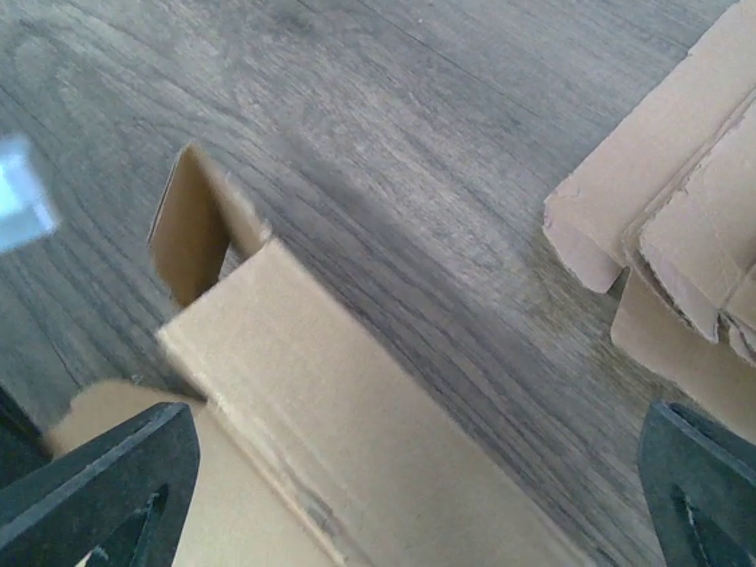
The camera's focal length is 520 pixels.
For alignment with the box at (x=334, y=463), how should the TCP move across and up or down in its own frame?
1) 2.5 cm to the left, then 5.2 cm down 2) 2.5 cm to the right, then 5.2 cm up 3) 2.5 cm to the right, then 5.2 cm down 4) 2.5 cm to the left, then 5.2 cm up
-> 1
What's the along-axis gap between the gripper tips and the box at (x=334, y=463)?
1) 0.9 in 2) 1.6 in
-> 2
